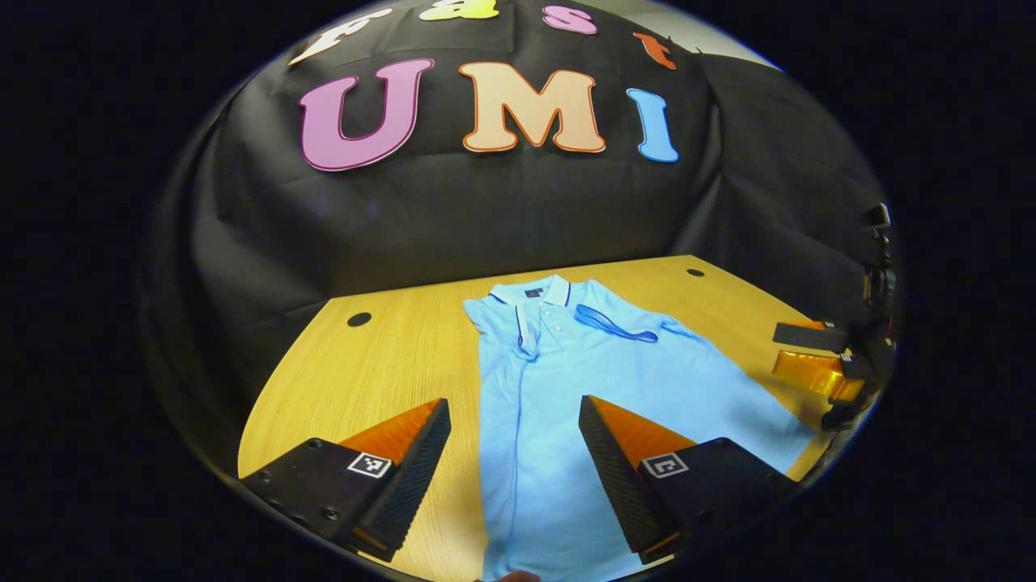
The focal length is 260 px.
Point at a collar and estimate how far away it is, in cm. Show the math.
Pixel: (508, 293)
Edge pixels: (492, 290), (570, 290)
Size in pixels = 570 - 492 = 78 px
Physical size ≈ 16.1 cm
Depth = focal length * physical size / size in pixels = 260 * 16.1 / 78 = 53.7 cm
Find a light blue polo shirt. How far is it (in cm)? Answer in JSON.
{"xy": [573, 344], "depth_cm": 35.4}
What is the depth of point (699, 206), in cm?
63.0
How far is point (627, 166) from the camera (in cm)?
53.5
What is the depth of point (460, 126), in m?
0.41
